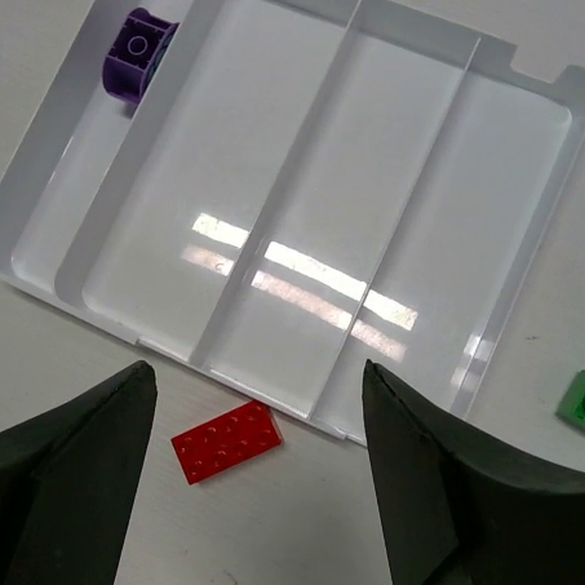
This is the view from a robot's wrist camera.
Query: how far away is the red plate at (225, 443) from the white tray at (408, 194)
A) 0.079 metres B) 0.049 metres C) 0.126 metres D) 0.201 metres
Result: D)
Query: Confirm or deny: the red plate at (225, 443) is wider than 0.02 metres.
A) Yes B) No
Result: A)
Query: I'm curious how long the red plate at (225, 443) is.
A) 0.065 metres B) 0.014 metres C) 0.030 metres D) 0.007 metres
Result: A)
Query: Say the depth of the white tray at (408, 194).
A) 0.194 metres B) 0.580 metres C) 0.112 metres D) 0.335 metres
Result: D)
